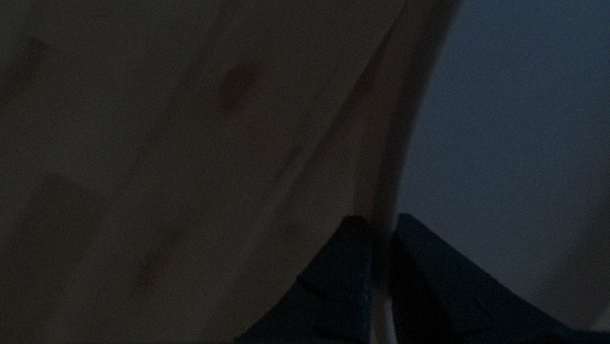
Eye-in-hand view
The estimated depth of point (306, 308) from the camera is 0.067 metres.
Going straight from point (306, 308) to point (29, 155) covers 0.283 metres.
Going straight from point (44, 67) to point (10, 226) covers 0.095 metres.
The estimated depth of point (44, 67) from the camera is 0.292 metres.
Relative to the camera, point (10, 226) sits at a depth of 0.306 metres.
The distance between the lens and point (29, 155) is 0.300 metres.
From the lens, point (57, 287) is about 0.320 metres away.
